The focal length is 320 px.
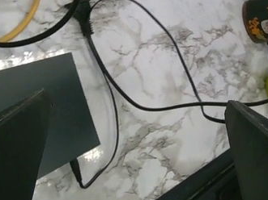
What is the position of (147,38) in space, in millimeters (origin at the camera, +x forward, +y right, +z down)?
(438, 19, -87)

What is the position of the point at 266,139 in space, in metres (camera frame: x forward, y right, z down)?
(0.096, 0.041, 0.012)

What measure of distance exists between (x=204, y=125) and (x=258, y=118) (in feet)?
1.312

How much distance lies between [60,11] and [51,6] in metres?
0.012

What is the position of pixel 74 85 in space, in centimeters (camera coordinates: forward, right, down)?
(31.6, -5.8, -1.4)

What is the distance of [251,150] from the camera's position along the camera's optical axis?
111mm

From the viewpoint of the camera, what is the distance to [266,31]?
63.2 cm

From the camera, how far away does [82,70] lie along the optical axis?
14.02 inches

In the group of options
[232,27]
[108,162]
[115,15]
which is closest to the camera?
[108,162]

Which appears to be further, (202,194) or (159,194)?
(202,194)

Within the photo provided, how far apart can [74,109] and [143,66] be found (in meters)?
0.141

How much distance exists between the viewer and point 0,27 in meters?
0.297

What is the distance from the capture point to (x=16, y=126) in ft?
0.386

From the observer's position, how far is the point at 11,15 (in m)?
0.306

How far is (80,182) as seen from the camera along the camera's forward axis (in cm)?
32.7

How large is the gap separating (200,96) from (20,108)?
1.336 feet

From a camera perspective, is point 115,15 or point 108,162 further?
point 115,15

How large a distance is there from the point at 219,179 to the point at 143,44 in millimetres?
254

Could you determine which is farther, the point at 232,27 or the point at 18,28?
the point at 232,27

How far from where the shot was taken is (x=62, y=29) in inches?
13.51

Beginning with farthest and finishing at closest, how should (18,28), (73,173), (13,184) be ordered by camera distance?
(73,173) > (18,28) > (13,184)

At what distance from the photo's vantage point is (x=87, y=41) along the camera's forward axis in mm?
364

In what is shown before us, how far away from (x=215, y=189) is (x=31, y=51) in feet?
1.154
